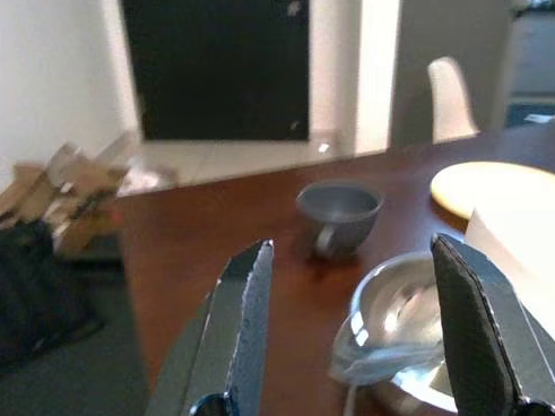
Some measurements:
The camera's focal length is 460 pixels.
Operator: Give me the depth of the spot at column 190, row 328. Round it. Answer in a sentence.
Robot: From where the picture was taken, the spot at column 190, row 328 is about 0.08 m away.
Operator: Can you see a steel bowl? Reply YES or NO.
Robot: YES
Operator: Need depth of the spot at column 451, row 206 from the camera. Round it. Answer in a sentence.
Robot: Looking through the camera, the spot at column 451, row 206 is about 0.60 m away.
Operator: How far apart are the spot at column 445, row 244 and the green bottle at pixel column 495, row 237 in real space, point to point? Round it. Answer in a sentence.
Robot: I can't answer that: there isn't a green bottle in the photo.
